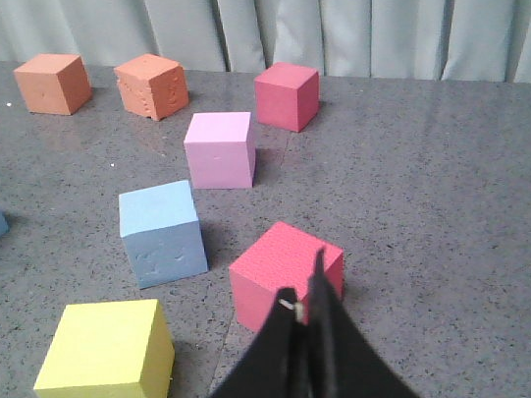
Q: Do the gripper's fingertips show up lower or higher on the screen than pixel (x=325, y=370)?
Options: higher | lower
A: higher
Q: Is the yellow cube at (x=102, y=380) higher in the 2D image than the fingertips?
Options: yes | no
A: no
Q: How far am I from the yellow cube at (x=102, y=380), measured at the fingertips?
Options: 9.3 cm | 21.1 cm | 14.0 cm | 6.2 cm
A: 21.1 cm
